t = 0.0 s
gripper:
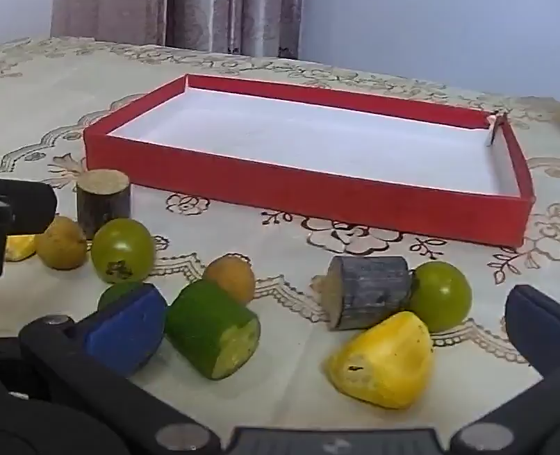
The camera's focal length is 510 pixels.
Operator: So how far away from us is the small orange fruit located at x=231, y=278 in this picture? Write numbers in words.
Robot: Two hundred fifty-one millimetres
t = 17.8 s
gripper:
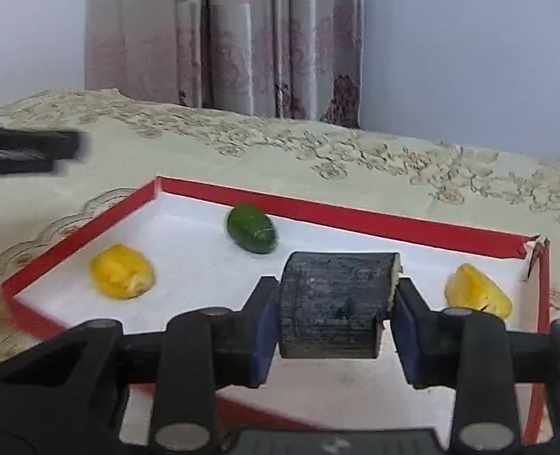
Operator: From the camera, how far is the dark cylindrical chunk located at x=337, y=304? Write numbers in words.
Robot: One hundred thirty-two millimetres
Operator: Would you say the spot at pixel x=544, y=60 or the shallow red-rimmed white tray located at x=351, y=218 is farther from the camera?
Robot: The spot at pixel x=544, y=60
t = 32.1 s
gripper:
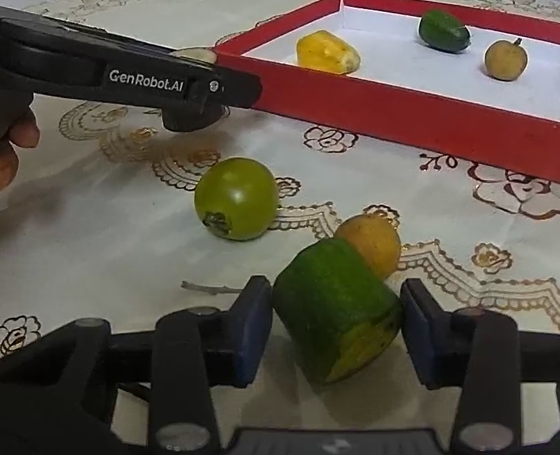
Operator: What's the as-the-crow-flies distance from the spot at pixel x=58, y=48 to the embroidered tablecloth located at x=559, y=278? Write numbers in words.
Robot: Two hundred seven millimetres
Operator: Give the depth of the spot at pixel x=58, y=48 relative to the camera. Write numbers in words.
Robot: One hundred fifty-seven millimetres
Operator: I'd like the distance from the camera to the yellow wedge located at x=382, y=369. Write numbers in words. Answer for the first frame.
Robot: One hundred ninety-nine millimetres
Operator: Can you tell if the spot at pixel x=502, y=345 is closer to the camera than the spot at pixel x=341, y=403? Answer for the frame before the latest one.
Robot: Yes
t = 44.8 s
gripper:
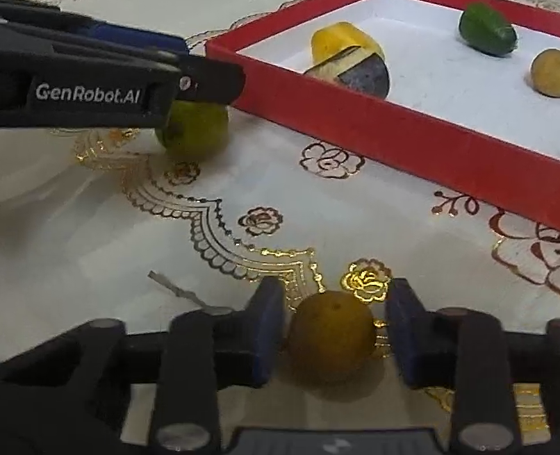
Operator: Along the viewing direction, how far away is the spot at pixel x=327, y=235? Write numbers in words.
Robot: Two hundred four millimetres
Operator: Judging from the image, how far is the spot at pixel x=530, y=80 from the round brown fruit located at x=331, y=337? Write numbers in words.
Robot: Two hundred thirty-five millimetres
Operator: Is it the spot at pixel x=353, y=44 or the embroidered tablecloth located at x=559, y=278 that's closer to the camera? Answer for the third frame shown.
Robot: The embroidered tablecloth located at x=559, y=278
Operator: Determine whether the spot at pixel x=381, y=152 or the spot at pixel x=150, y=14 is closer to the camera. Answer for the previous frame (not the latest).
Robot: The spot at pixel x=381, y=152
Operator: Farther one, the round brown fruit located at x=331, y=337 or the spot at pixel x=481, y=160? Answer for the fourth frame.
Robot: The spot at pixel x=481, y=160
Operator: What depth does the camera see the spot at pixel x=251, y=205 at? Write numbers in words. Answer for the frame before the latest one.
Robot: Two hundred eleven millimetres
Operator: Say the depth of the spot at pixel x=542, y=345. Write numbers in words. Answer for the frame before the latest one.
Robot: Eighty-six millimetres
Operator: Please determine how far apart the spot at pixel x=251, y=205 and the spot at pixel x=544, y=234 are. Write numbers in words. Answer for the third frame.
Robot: One hundred twenty-eight millimetres
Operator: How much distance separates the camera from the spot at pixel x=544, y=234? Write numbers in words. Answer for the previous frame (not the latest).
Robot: Two hundred eight millimetres
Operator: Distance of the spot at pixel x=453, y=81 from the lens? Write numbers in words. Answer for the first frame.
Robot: One thousand two hundred millimetres
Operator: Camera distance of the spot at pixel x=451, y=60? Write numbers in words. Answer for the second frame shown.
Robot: One thousand one hundred twenty-seven millimetres
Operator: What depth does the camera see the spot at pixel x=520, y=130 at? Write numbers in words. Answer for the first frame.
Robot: Five hundred twenty-five millimetres
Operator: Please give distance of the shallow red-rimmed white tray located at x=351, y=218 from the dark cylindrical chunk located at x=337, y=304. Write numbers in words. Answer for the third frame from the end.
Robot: Two hundred fifty-nine millimetres
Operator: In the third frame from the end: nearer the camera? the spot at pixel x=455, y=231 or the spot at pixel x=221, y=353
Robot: The spot at pixel x=221, y=353
